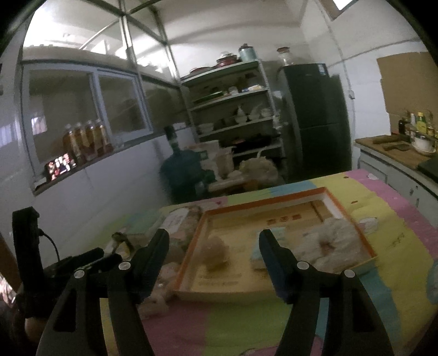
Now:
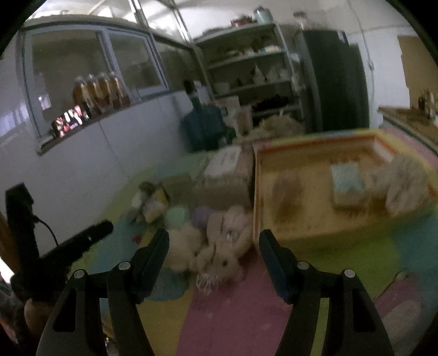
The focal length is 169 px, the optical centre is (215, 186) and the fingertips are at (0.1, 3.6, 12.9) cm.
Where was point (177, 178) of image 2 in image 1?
[137, 234]
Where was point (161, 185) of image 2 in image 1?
[126, 237]
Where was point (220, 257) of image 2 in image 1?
[150, 298]
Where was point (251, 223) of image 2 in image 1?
[176, 277]
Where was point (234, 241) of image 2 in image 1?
[163, 288]
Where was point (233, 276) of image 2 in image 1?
[160, 312]
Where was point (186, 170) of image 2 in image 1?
[146, 226]
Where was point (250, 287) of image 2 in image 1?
[171, 320]
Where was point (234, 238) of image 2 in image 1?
[163, 286]
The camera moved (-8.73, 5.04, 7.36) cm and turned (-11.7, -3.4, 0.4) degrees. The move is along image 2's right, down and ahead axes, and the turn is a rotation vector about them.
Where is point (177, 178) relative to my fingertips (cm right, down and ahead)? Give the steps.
Match in image 1: (137, 234)
Lens distortion: too large to triangulate
Depth by eye ≈ 28.0 cm
Right of the camera ≈ -6.4 cm
Down from the camera ≈ -1.5 cm
Offset = (right, down, depth) - fingertips = (-6.4, -1.5, 28.0) - (0.1, 3.6, 12.9) = (-6.5, -5.1, 15.1) cm
Between the fingers? no
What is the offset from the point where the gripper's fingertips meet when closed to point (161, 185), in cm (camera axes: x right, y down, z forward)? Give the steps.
Match in image 1: (126, 237)
Lens distortion: too large to triangulate
Depth by eye ≈ 33.2 cm
Right of the camera ≈ -11.1 cm
Down from the camera ≈ -0.3 cm
Offset = (right, down, depth) - fingertips = (-11.1, -0.3, 33.2) - (0.1, 3.6, 12.9) = (-11.2, -3.9, 20.3) cm
Between the fingers? no
